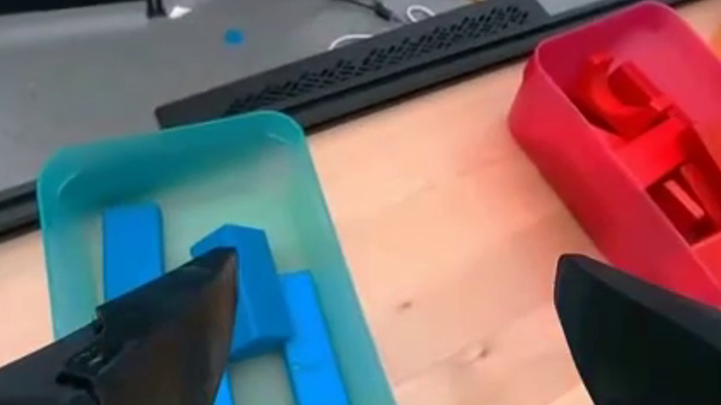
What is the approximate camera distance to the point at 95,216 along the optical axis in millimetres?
304

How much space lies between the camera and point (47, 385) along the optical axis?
0.192 feet

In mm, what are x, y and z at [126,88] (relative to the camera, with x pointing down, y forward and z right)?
(-274, 1326, -563)

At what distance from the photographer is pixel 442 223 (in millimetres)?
351

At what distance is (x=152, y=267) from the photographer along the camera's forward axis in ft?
0.975

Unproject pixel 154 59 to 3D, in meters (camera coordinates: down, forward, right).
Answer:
(-0.358, 1.376, -0.516)

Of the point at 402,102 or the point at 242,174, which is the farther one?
the point at 402,102

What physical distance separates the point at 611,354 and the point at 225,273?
0.065 metres

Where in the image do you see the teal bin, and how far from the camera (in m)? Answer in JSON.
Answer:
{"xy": [266, 383], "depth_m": 0.290}

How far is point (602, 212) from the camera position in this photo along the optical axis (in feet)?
1.119

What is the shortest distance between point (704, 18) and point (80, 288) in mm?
522

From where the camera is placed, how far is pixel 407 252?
33.8 cm

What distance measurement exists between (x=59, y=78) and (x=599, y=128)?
1.302m

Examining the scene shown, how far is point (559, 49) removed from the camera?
359 millimetres

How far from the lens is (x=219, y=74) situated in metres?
1.387

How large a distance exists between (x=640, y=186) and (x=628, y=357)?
0.251 meters

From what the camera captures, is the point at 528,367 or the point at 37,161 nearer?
the point at 528,367
